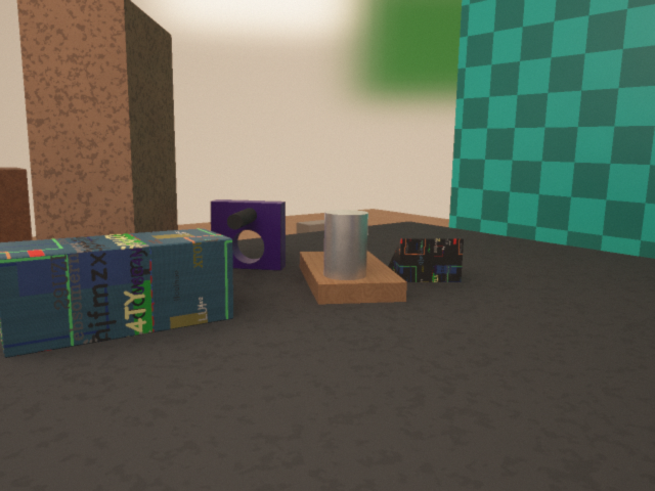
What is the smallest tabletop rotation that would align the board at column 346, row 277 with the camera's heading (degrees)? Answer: 9°.
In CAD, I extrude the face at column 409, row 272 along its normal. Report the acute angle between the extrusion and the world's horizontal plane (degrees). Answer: 0°.
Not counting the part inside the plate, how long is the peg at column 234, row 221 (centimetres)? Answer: 5.2 centimetres.
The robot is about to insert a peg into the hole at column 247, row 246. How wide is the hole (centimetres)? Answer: 3.5 centimetres.
